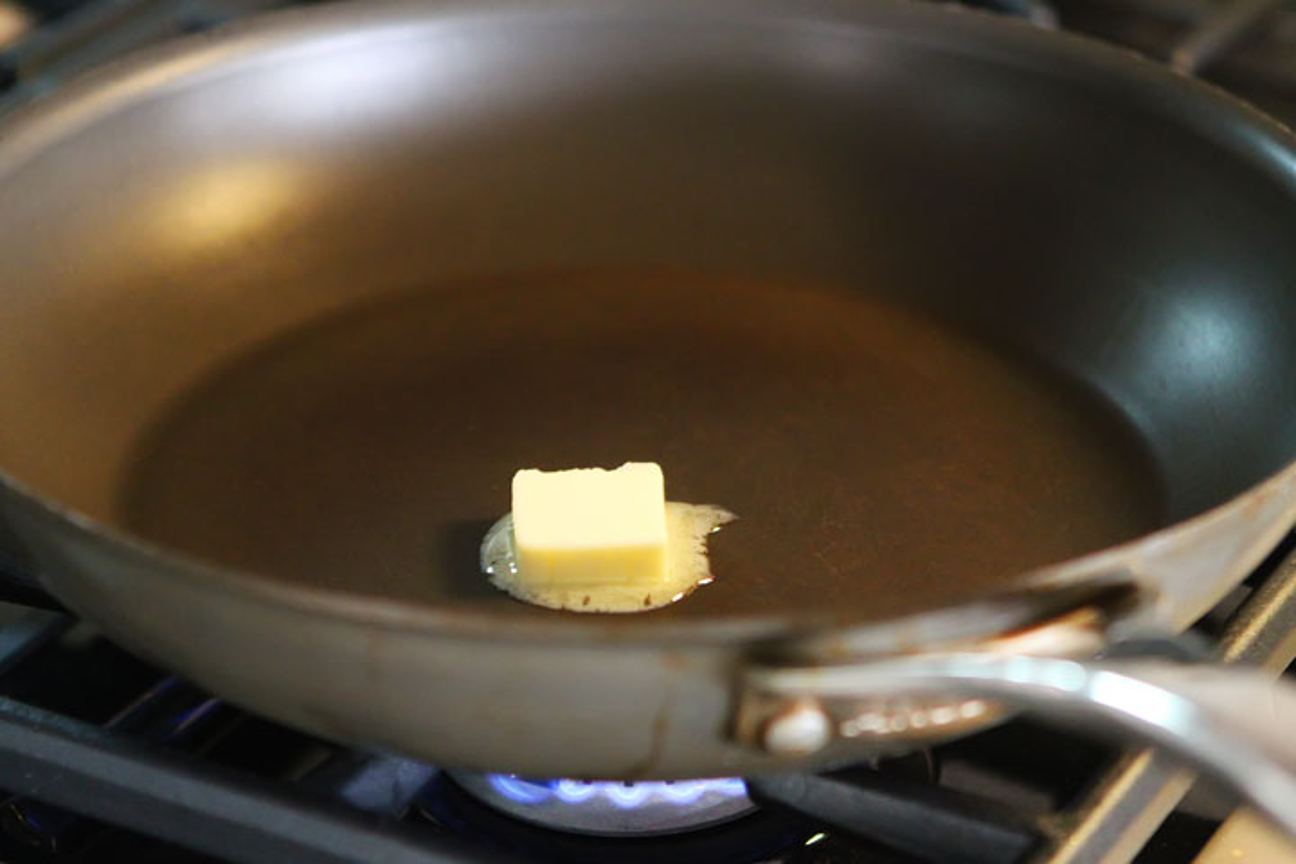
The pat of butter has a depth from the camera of 20.1 in.
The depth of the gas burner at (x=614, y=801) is 19.5 in.
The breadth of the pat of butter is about 1.3 in.
